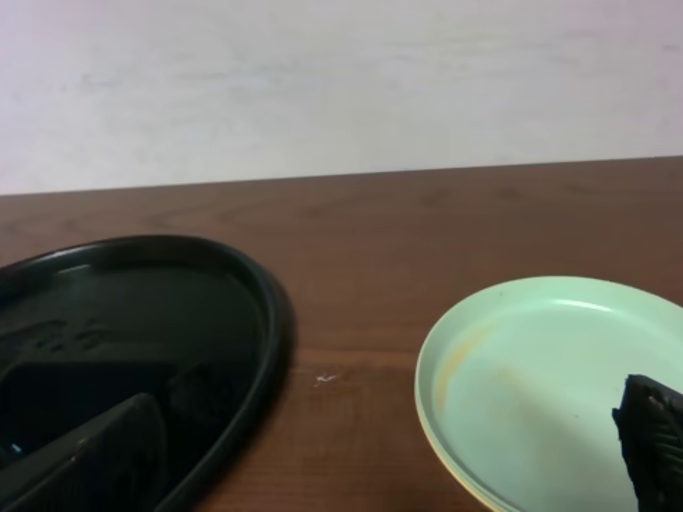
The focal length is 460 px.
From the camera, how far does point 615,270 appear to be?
37.5cm

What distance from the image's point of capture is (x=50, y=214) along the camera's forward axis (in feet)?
2.052

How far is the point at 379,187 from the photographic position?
574 mm

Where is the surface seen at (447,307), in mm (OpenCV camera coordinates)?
(86, 42, 365)

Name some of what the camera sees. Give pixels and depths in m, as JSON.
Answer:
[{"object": "plates", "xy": [538, 384], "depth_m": 0.283}]

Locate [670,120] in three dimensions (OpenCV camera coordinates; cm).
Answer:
(40.4, -16.7, 53.1)

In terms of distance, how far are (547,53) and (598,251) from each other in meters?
0.256

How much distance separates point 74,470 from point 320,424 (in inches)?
9.00

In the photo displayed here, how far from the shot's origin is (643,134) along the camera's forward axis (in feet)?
1.783

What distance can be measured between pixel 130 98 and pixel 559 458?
60.7 cm

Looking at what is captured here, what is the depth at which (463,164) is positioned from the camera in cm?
59.4

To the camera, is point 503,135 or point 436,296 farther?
point 503,135

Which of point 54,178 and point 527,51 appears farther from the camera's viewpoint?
point 54,178

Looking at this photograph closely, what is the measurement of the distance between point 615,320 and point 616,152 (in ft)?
1.141

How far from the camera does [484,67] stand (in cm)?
53.0

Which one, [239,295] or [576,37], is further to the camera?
[576,37]

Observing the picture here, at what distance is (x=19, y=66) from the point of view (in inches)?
23.33

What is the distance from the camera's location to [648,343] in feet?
0.947
